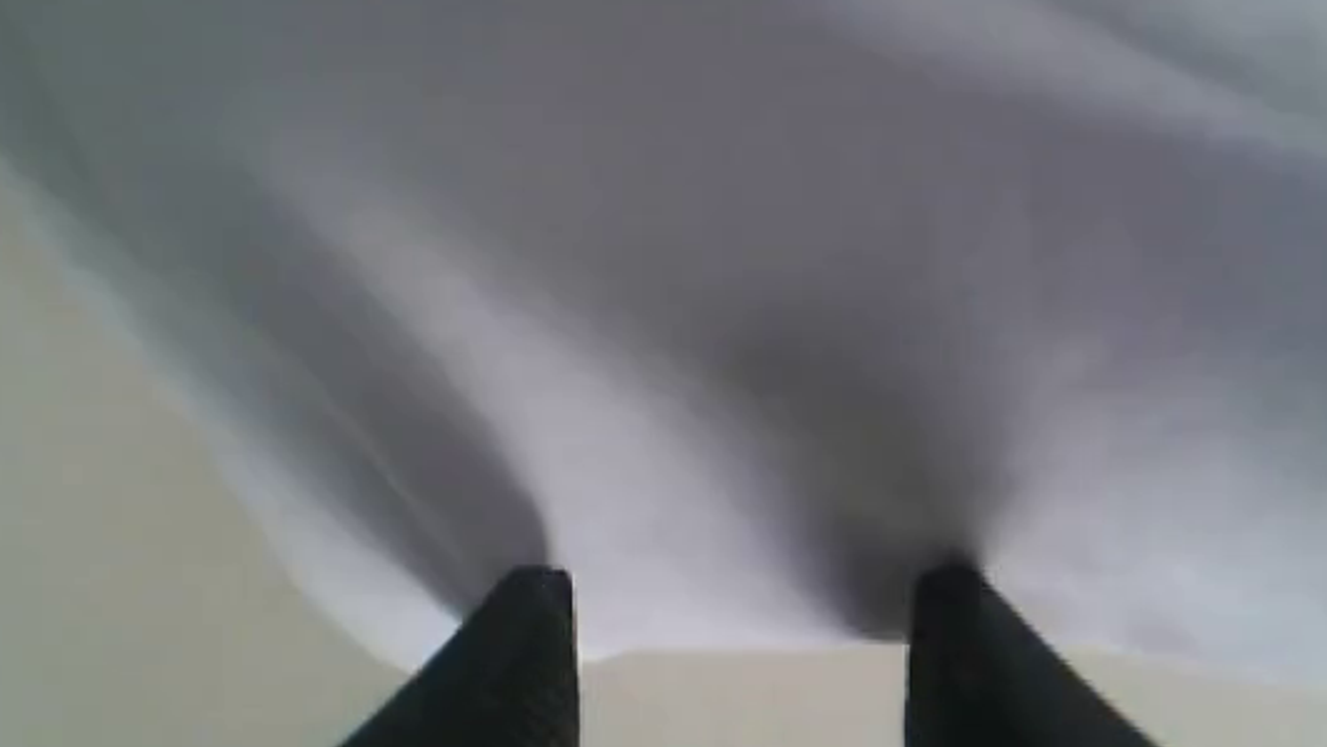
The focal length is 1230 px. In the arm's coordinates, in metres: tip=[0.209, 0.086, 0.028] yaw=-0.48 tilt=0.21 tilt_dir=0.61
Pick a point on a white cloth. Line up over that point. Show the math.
White cloth: pixel (820, 216)
Spot straight below the gripper: (704, 531)
Error right in the image ≈ 0.012 m
Error up in the image ≈ 0.039 m
Image right, in the arm's axes = (cos(yaw), sin(yaw)) = (cos(-0.48), sin(-0.48)) = (0.887, -0.462)
Image up, in the arm's axes = (-sin(yaw), cos(yaw)) = (0.462, 0.887)
Move = error right × image right + error up × image up = 0.012 × (0.887, -0.462) + 0.039 × (0.462, 0.887) = (0.029, 0.029) m
New position = tip + move = (0.209, 0.086) + (0.029, 0.029) = (0.238, 0.115) m
Length of the move = √(0.029² + 0.029²) = 0.041 m
Lined up already (within 0.02 m)? 0.041 ≥ 0.02, so no
